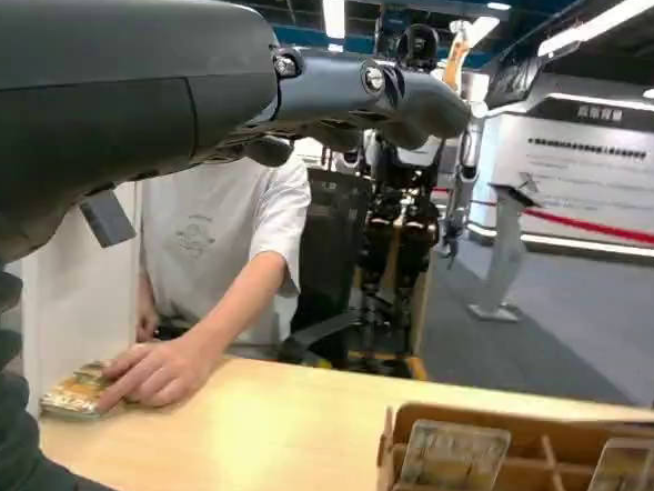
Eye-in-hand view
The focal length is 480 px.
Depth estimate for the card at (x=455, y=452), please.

258mm.

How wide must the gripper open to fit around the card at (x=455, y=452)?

51mm.

